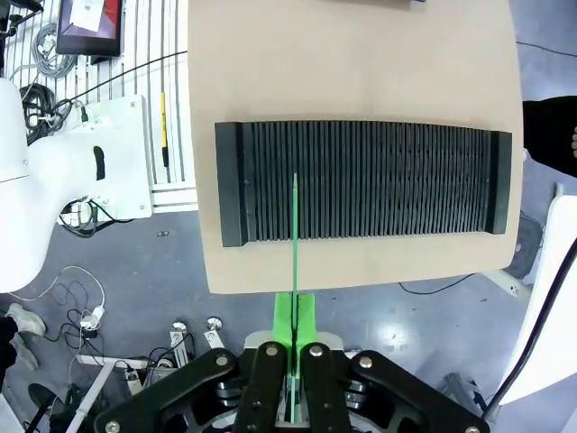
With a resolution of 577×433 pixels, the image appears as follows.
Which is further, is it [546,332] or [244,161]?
[546,332]

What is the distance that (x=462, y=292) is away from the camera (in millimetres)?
1590

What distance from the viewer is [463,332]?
65.52 inches

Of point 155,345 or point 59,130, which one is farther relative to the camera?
point 155,345

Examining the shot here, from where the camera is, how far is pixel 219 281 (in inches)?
20.65

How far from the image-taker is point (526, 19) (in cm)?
121.4

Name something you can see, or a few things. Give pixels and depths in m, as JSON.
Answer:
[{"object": "long black ribbed rack", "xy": [380, 180], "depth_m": 0.477}, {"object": "slotted rack", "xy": [361, 180], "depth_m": 0.475}]

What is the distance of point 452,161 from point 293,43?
314 millimetres

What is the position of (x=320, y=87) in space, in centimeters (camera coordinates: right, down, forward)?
(4.9, -21.0, 45.8)

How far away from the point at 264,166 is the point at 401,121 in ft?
0.757

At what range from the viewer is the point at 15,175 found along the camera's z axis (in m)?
0.262

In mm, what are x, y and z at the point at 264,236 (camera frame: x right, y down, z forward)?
(-36, 18, 486)

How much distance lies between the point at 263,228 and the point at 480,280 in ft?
5.254

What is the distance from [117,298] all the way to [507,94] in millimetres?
1753

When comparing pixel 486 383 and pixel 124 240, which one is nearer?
pixel 124 240

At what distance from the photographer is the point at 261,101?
45.9 centimetres

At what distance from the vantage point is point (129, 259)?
143.2 cm

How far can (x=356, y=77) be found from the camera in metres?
0.455
